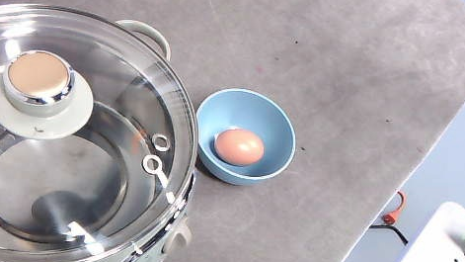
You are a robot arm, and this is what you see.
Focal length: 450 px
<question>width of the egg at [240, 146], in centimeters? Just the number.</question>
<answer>5.8</answer>
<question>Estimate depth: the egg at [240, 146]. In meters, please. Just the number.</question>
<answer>0.509</answer>
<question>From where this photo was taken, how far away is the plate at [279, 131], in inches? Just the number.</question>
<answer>21.0</answer>
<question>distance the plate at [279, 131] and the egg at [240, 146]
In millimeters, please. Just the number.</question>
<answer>57</answer>
